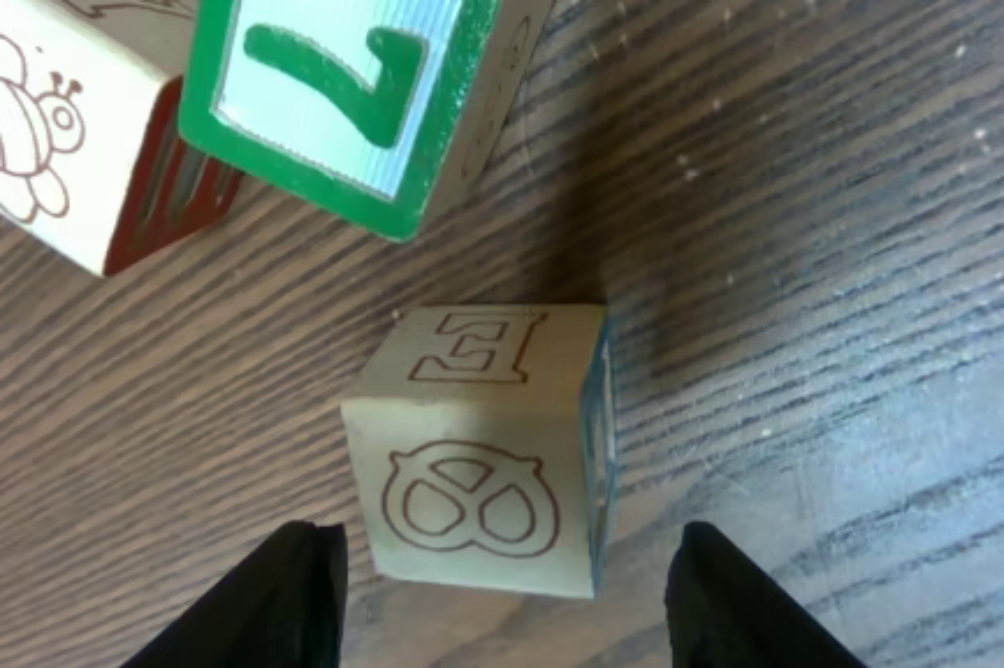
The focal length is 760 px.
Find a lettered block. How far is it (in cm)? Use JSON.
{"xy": [481, 397], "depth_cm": 8.9}
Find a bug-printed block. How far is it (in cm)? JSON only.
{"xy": [56, 26], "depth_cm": 8.3}
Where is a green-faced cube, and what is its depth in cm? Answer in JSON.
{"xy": [372, 10], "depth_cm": 7.3}
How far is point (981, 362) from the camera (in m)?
0.101
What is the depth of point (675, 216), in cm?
10.4
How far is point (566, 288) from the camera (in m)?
0.112
